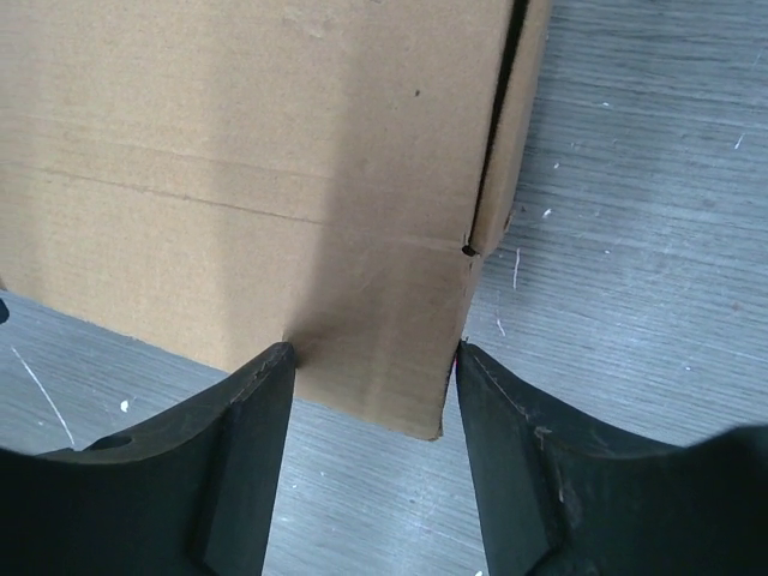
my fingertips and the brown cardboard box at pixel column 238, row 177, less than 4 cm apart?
no
